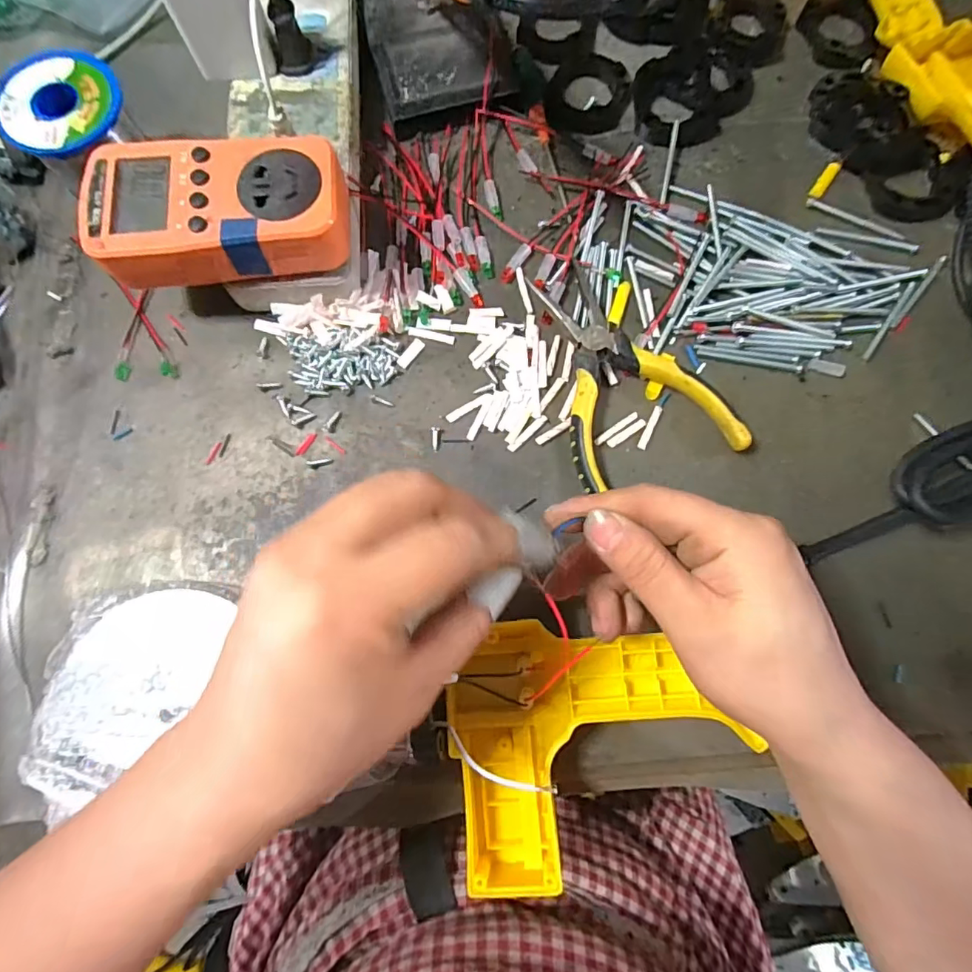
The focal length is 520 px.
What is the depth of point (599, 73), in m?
0.352
